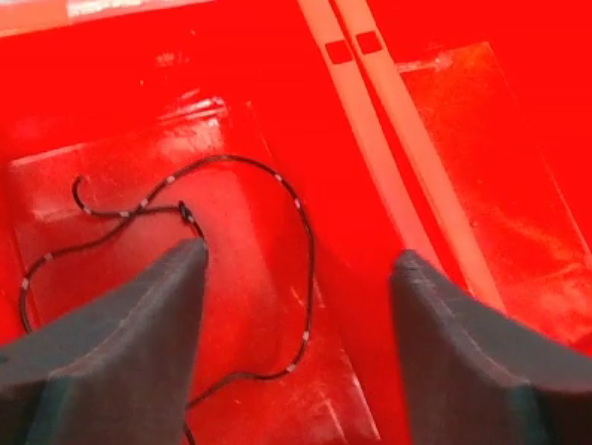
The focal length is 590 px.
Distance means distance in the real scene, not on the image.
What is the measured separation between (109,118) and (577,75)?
0.180m

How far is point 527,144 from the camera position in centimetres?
25.6

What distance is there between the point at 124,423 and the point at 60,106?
0.124 metres

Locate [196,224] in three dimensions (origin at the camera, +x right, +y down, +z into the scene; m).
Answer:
(-0.037, 0.001, 0.216)

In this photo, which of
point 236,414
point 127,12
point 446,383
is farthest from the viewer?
point 236,414

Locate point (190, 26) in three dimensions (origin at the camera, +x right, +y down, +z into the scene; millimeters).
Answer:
(-31, -57, 166)

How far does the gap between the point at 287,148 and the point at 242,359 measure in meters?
0.076

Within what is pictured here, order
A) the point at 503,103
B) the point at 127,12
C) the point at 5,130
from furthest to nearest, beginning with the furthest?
the point at 503,103 → the point at 5,130 → the point at 127,12

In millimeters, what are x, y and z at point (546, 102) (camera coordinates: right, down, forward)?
(107, -51, 243)

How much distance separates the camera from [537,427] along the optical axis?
5.9 cm

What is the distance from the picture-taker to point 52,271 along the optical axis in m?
0.203

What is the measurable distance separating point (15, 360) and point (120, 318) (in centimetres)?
2.1

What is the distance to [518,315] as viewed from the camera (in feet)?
0.785

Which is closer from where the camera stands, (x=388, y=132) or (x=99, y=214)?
(x=388, y=132)

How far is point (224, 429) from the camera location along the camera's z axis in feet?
0.664

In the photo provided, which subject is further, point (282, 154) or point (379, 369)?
point (282, 154)

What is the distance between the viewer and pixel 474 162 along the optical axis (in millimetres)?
255

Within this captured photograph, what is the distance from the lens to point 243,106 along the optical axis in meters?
0.228

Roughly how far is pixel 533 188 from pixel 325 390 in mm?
127

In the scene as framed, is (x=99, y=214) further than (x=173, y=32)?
Yes

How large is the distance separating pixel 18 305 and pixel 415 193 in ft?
0.417

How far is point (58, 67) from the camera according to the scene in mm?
164

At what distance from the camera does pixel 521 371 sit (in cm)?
7.2
